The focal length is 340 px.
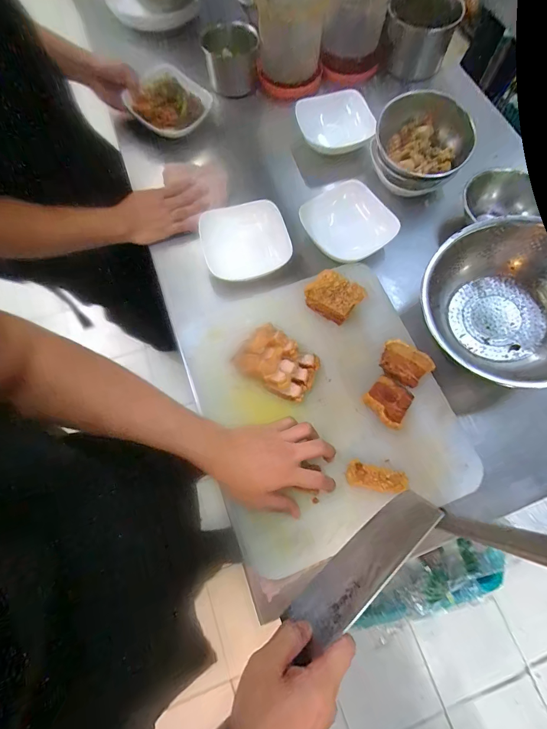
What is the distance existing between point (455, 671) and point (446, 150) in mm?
1574

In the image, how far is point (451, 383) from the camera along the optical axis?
0.58 metres

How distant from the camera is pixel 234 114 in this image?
75.1cm

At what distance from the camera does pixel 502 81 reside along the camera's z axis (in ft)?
3.45

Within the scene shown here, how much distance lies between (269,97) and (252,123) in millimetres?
74

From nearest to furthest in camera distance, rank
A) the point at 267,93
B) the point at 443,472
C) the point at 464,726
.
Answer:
the point at 443,472 → the point at 267,93 → the point at 464,726

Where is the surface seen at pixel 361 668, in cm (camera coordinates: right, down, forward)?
(31.0, 105.8, 123.4)

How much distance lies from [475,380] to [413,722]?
1.23 metres

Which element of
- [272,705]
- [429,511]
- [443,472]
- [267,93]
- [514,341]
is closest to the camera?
[272,705]

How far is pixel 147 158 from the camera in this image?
2.564ft

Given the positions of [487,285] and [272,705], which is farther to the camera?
[487,285]

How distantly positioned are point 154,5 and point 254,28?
10.73 inches

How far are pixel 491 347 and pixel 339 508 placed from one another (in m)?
0.34

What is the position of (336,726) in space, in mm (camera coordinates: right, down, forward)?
(204, 1165, 1149)

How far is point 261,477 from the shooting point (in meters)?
0.42

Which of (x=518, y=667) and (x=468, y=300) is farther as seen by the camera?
(x=518, y=667)

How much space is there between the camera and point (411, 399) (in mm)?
496

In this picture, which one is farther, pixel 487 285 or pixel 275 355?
pixel 487 285

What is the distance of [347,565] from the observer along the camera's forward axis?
0.39m

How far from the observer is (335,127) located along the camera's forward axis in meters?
0.68

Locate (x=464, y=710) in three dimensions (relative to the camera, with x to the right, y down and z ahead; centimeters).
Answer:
(59.4, 107.3, 109.6)

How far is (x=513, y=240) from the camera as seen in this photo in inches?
19.72

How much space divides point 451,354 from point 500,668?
1301 mm
